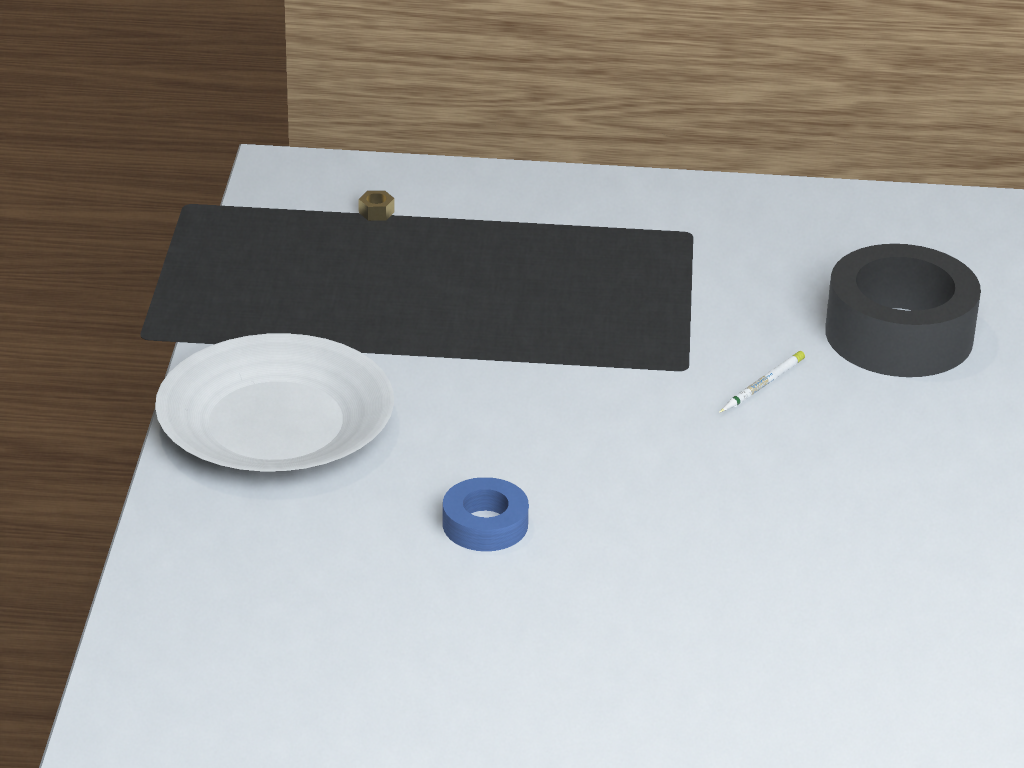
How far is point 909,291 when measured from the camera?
6.930 ft

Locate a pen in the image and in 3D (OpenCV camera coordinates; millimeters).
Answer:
(764, 380), at (190, -3, 2027)

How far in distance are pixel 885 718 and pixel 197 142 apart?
2.42m

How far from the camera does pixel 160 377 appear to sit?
11.401 ft

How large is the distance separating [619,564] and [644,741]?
0.18m

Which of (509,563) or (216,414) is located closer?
(509,563)

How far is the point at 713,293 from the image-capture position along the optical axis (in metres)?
2.13

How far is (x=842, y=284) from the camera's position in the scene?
6.763ft

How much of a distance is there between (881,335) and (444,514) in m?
0.39

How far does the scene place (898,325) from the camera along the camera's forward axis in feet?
6.63

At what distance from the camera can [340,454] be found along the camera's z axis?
6.283 ft

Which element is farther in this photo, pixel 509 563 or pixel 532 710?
pixel 509 563

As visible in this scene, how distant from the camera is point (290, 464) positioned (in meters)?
1.92

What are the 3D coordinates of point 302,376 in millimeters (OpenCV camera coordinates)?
(-157, -6, 2018)

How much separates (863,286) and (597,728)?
1.739 feet

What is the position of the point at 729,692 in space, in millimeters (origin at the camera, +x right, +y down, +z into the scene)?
(141, 200, 1747)

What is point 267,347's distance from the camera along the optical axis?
2029mm

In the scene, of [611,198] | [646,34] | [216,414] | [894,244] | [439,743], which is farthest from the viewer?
[646,34]
